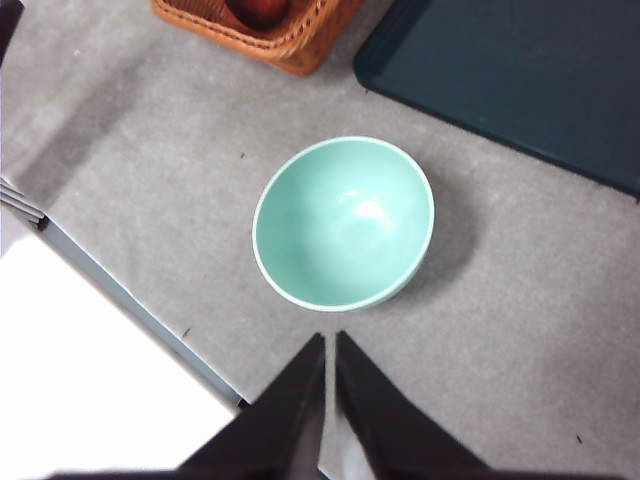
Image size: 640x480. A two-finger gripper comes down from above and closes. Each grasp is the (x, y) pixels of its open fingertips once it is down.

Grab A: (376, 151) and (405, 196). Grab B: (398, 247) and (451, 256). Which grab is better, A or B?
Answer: B

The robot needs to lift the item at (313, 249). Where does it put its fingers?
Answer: [[249, 228], [348, 209]]

